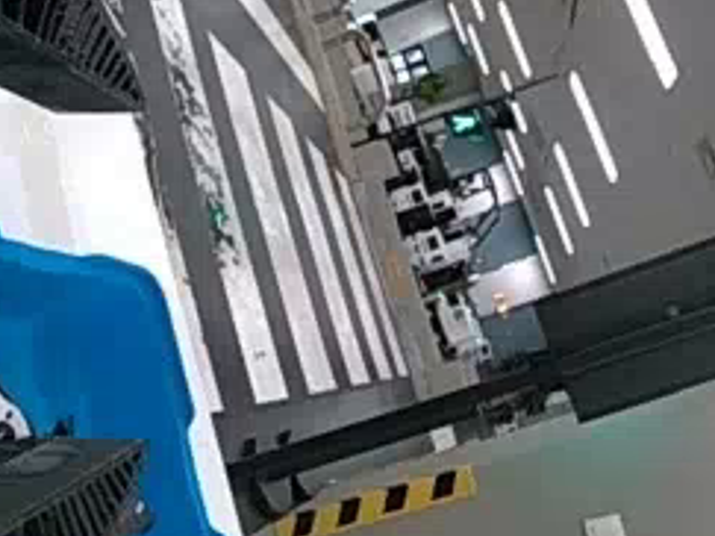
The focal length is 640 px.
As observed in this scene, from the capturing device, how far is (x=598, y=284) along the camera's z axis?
66.80 inches

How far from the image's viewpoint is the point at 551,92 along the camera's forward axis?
6814 millimetres

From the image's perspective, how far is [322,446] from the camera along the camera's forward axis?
170.0 cm

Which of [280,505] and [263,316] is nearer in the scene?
[280,505]

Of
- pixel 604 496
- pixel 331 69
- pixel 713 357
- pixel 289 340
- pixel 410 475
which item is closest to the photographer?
pixel 713 357

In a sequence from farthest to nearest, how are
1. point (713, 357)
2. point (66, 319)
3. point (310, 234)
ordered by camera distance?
point (310, 234) → point (713, 357) → point (66, 319)

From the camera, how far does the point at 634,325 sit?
1.594 metres

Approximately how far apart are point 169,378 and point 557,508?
2074 mm

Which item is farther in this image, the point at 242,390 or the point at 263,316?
the point at 263,316

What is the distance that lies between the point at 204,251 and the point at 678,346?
1.860m

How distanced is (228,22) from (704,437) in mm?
3796

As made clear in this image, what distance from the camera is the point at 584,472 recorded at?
7.247 feet

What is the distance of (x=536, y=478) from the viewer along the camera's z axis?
2.246 meters

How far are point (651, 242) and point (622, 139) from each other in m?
1.015

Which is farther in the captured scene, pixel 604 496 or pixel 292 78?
pixel 292 78

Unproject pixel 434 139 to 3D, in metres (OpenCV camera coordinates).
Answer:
(0.927, -1.549, 7.730)

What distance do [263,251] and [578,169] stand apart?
15.196ft

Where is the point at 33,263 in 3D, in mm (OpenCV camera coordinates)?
(-193, -3, 383)

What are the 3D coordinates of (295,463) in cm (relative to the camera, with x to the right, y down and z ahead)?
(-16.6, 52.7, 171.7)

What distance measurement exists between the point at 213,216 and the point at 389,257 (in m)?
4.822

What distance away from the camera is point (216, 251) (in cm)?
283.2

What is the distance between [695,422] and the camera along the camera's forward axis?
2.140 metres

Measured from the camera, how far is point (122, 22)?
268.3cm
